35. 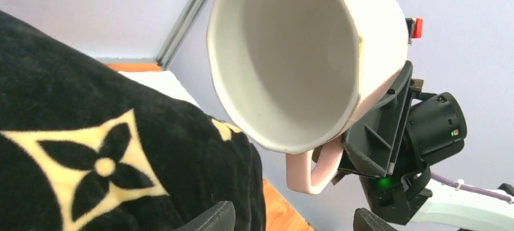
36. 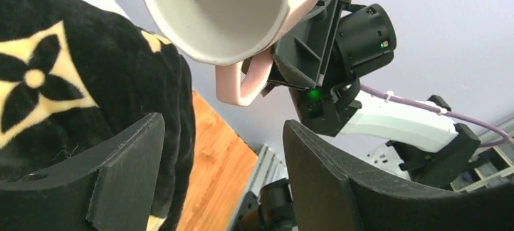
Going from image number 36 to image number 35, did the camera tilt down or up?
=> Up.
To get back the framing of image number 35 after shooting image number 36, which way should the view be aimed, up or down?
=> Up.
